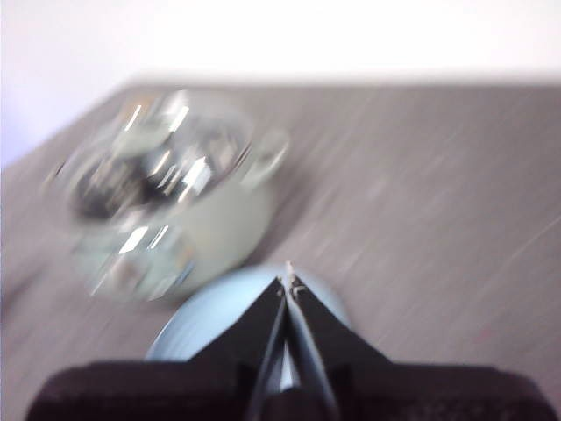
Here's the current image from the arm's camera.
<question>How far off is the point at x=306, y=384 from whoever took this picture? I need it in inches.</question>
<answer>around 3.6 inches</answer>
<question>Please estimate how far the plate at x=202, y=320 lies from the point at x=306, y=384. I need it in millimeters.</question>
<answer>around 372 millimeters</answer>
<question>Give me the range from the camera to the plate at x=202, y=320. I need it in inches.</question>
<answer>around 17.4 inches</answer>
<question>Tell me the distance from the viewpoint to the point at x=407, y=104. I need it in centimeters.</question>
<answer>around 73.1 centimeters</answer>
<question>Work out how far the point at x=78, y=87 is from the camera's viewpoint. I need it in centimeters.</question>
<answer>around 108.5 centimeters</answer>
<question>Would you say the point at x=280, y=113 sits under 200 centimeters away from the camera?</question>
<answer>yes</answer>
